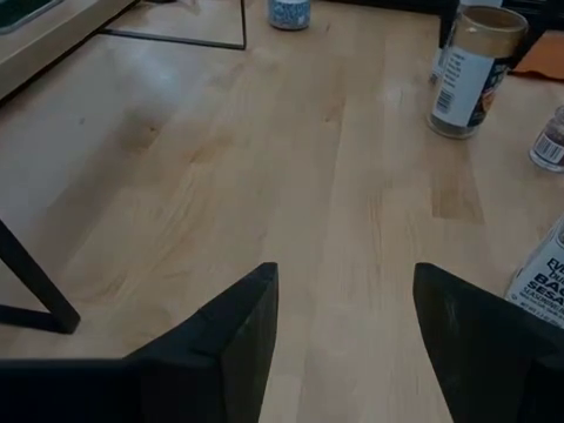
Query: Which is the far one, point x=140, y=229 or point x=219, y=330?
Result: point x=140, y=229
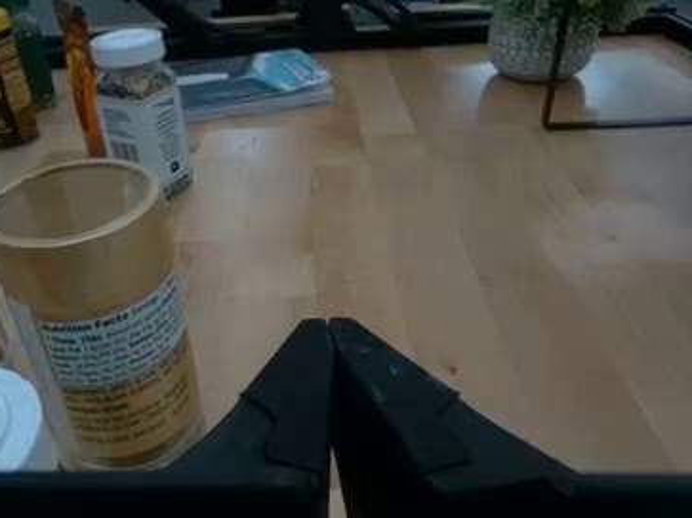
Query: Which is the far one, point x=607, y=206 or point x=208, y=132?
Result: point x=208, y=132
